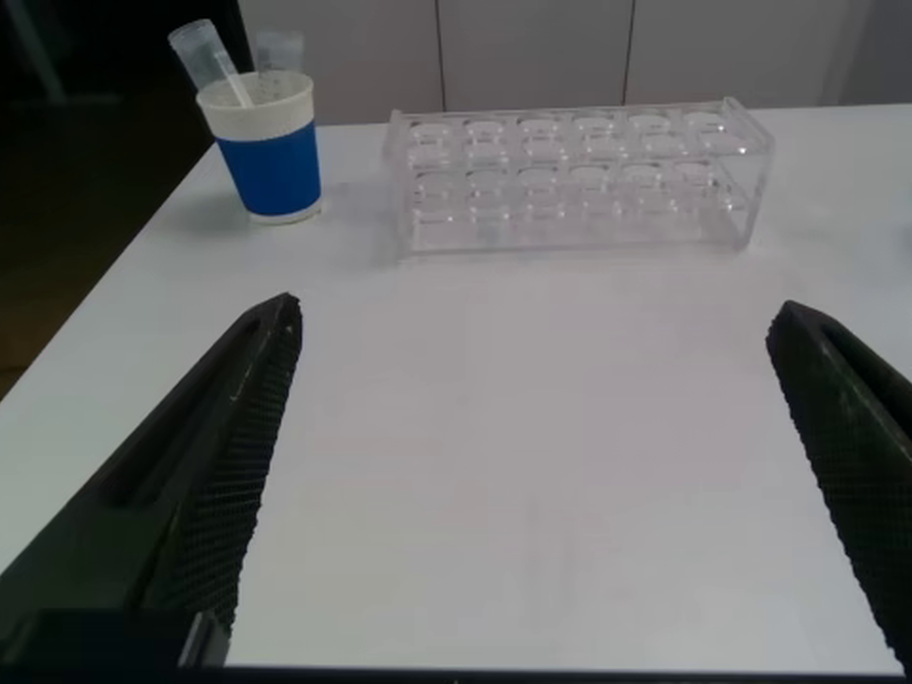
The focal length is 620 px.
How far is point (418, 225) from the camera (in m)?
0.405
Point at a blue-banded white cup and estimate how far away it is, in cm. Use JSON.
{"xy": [263, 132], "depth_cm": 40.6}
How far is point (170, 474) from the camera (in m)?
0.079
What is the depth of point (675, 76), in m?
1.249
